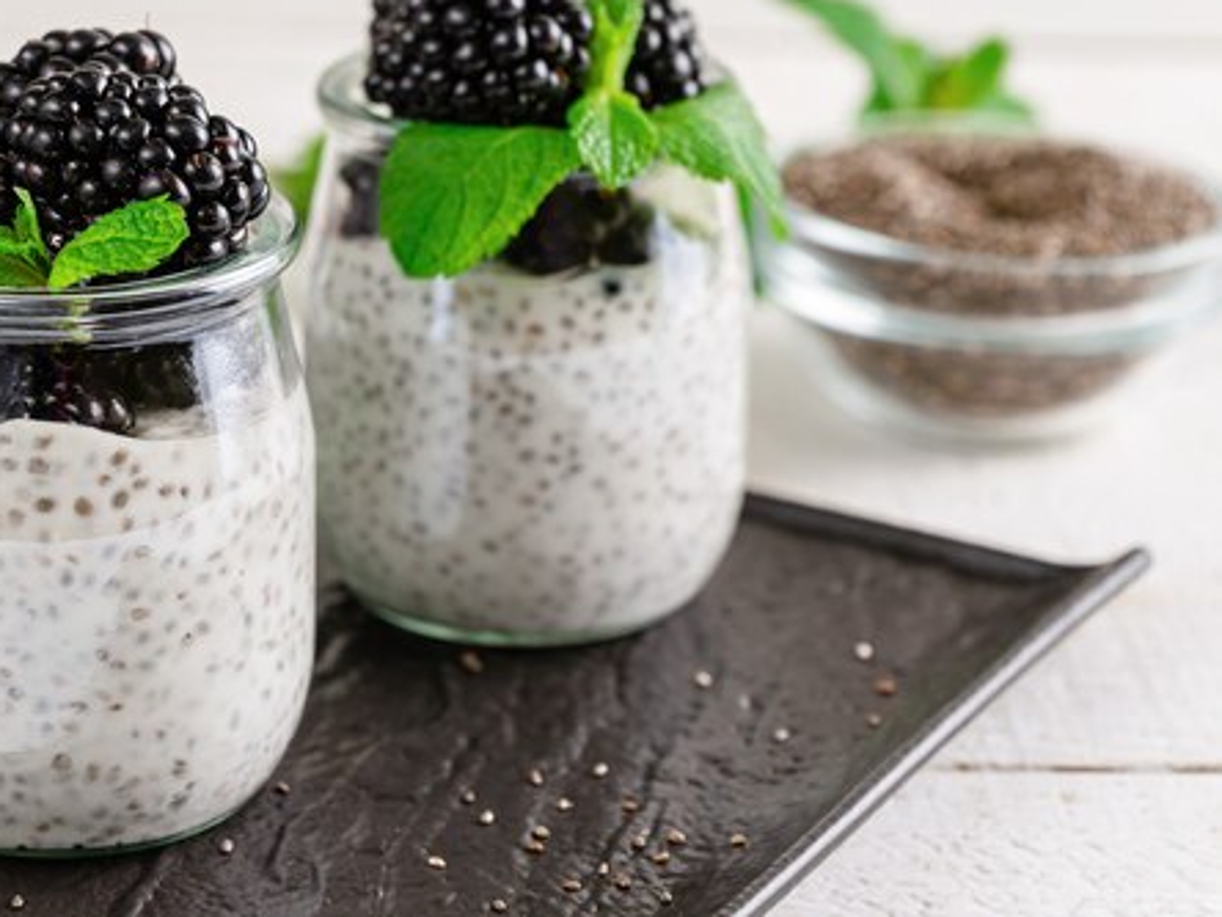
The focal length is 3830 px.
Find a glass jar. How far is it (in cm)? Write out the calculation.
Location: (64, 546)
Edges: (48, 293), (75, 849)
Apparent size = √((75 - 48)² + (849 - 293)²) = 557 px
Actual size ≈ 7.8 cm
Depth = focal length × actual size / apparent size = 3830 × 7.8 / 557 = 53.6 cm
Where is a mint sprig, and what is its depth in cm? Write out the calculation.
Location: (527, 163)
Edges: (381, 210), (747, 100)
Apparent size = √((747 - 381)² + (210 - 100)²) = 382 px
Actual size ≈ 5.8 cm
Depth = focal length × actual size / apparent size = 3830 × 5.8 / 382 = 58.2 cm
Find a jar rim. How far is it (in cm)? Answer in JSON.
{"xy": [56, 309], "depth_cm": 51.7}
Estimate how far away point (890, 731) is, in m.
0.60
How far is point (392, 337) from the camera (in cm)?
60.8
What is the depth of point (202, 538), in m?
0.54
